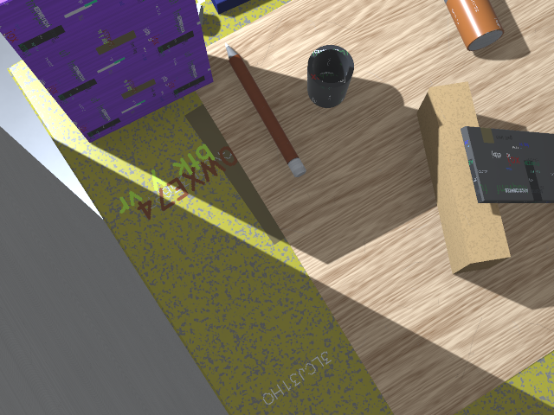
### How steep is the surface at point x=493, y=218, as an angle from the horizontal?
approximately 0°

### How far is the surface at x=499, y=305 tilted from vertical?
approximately 90°

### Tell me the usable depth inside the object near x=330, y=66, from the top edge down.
approximately 1.6 in

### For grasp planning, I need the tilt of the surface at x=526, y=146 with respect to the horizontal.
approximately 33°

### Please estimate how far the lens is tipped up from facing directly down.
approximately 14°

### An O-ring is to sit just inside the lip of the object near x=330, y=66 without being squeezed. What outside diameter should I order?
approximately 1.1 in

